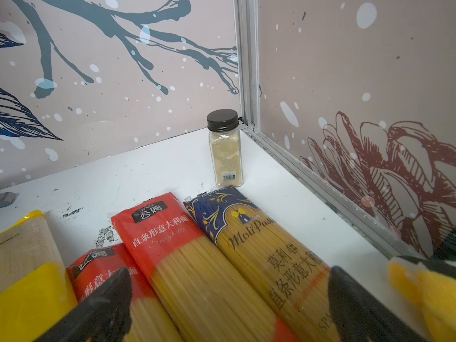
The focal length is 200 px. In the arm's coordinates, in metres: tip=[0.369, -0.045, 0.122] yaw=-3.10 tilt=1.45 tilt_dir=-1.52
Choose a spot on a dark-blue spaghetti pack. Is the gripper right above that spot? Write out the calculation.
Dark-blue spaghetti pack: at (270, 252)
Where the gripper would land: (239, 339)
Error right in the picture ≈ 0.032 m
Error up in the picture ≈ 0.062 m
Picture right, in the arm's axes = (cos(yaw), sin(yaw)) = (cos(-3.10), sin(-3.10)) = (-0.999, -0.042)
Picture up, in the arm's axes = (-sin(yaw), cos(yaw)) = (0.042, -0.999)
Move = error right * picture right + error up * picture up = 0.032 * (-0.999, -0.042) + 0.062 * (0.042, -0.999) = (-0.029, -0.063) m
New position = tip + move = (0.369, -0.045) + (-0.029, -0.063) = (0.340, -0.108) m
Distance to move = sqrt((-0.029)^2 + (-0.063)^2) = 0.069 m
Lined up (within 0.02 m)? 0.069 >= 0.02, so no
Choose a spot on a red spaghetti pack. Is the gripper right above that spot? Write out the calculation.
Red spaghetti pack: at (181, 258)
Where the gripper would land: (239, 339)
Error right in the picture ≈ -0.053 m
Error up in the picture ≈ 0.058 m
Picture right, in the arm's axes = (cos(yaw), sin(yaw)) = (cos(-3.10), sin(-3.10)) = (-0.999, -0.042)
Picture up, in the arm's axes = (-sin(yaw), cos(yaw)) = (0.042, -0.999)
Move = error right * picture right + error up * picture up = -0.053 * (-0.999, -0.042) + 0.058 * (0.042, -0.999) = (0.055, -0.056) m
New position = tip + move = (0.369, -0.045) + (0.055, -0.056) = (0.424, -0.101) m
Distance to move = sqrt(0.055^2 + (-0.056)^2) = 0.078 m
Lined up (within 0.02 m)? 0.078 >= 0.02, so no
